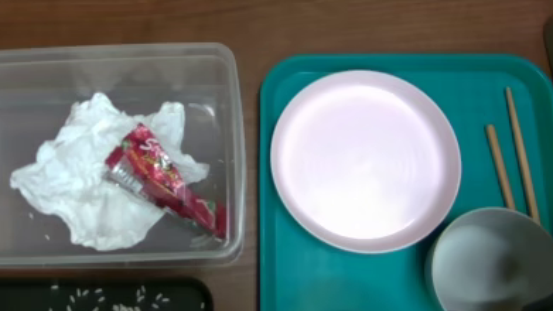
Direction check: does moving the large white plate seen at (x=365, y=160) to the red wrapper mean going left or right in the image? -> left
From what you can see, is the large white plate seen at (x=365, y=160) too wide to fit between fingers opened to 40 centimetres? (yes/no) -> no
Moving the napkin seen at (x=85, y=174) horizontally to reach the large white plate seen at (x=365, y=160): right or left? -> right
